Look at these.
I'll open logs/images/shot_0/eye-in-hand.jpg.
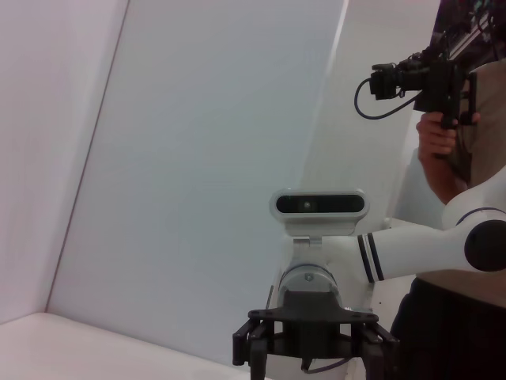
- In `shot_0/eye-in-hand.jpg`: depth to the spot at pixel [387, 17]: 180.5 centimetres.
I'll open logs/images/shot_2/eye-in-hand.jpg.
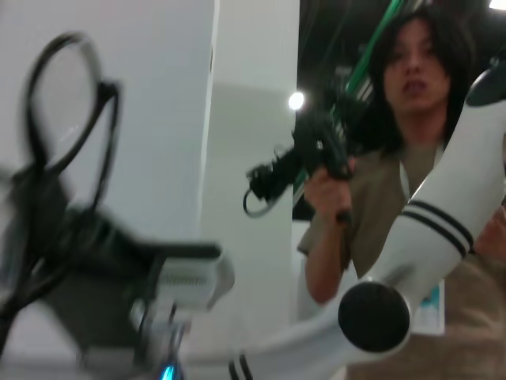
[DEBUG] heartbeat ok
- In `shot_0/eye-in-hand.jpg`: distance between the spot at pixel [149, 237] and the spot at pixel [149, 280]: 7.9 centimetres.
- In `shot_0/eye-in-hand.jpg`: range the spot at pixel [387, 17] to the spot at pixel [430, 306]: 119.4 centimetres.
